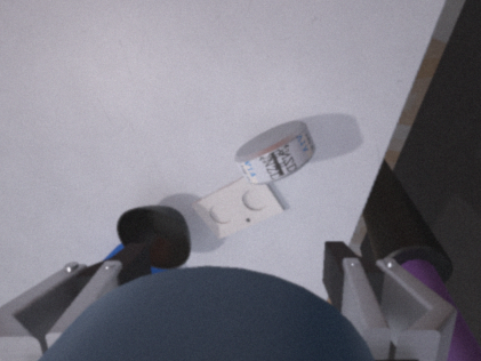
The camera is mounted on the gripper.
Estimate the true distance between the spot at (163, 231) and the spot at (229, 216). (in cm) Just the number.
11.9
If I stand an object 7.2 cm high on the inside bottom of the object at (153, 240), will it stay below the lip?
Nope
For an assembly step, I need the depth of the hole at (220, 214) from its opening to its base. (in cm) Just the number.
0.4
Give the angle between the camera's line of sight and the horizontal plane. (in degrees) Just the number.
59
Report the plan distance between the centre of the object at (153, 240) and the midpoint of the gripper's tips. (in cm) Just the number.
23.3
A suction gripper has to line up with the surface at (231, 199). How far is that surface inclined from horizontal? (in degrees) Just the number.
1
